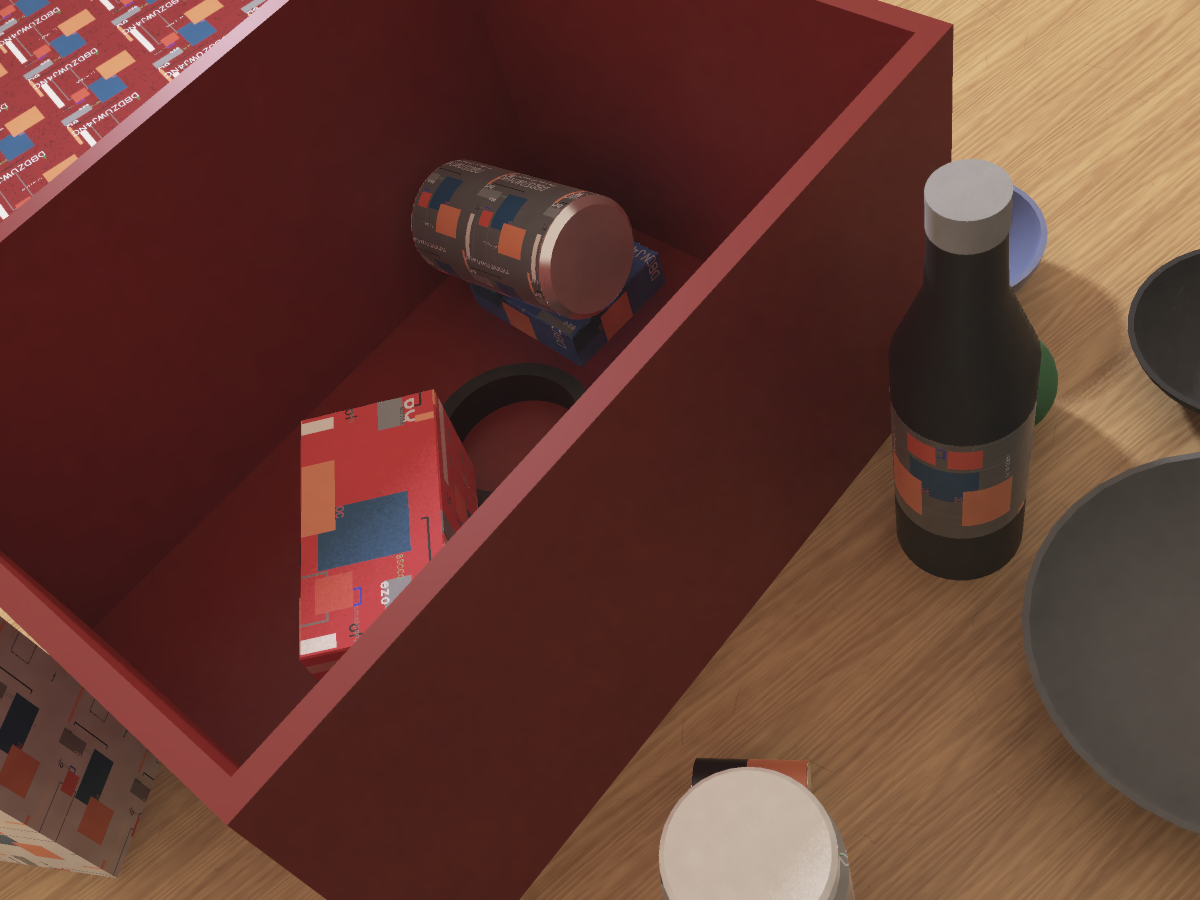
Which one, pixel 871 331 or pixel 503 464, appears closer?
pixel 871 331

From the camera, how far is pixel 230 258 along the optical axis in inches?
26.42

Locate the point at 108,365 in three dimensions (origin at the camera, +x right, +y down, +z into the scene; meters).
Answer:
(-0.241, -0.041, 0.643)

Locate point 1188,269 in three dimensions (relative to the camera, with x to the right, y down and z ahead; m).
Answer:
(0.301, -0.092, 0.670)

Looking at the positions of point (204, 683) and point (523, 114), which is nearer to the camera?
point (204, 683)

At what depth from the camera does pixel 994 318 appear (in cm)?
49.2

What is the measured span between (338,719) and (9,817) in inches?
9.34

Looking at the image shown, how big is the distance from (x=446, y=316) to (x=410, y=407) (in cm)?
17.1

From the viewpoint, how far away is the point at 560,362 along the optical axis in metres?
0.75

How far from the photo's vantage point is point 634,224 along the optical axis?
793 mm

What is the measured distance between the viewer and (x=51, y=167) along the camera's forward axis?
6.746 ft

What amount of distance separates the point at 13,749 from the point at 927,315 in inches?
16.50

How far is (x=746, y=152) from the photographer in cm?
66.1

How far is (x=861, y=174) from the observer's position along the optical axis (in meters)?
0.52

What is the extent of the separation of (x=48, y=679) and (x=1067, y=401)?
1.663 ft

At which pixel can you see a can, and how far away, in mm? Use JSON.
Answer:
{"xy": [524, 237], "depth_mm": 670}

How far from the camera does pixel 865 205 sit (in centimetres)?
53.5

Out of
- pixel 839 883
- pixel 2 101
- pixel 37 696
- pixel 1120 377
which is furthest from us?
pixel 2 101
